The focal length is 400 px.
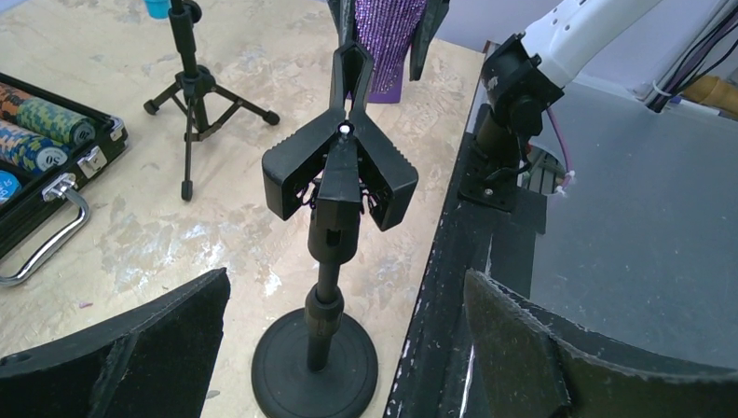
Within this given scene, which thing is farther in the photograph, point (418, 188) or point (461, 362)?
point (418, 188)

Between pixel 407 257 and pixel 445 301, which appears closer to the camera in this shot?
pixel 445 301

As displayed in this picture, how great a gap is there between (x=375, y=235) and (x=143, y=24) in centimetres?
51.3

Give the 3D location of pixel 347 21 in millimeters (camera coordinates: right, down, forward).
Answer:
(-13, -109, 233)

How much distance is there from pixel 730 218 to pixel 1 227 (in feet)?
2.770

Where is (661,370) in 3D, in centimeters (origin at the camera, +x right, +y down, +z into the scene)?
(4.6, 2.5, 6.2)

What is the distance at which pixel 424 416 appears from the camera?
0.339 meters

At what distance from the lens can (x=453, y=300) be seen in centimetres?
41.0

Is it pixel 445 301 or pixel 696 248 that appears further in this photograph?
pixel 696 248

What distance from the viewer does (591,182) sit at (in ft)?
1.792

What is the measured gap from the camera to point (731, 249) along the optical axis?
1.660 feet

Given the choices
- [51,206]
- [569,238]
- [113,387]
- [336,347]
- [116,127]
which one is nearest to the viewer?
[113,387]

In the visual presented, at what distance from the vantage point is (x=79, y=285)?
36.6 cm

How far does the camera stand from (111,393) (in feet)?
0.253

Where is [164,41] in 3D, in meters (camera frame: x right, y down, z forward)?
(-0.312, -0.255, 0.607)

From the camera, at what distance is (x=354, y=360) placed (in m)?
0.351

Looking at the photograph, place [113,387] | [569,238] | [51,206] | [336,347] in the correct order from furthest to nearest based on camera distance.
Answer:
[569,238]
[51,206]
[336,347]
[113,387]

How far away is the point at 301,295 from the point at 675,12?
0.689 meters

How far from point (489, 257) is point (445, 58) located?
1.326ft

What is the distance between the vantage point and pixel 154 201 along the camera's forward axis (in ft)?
1.420

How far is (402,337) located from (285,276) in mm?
130

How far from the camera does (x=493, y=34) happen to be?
2.388ft

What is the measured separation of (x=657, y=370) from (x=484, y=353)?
0.065m
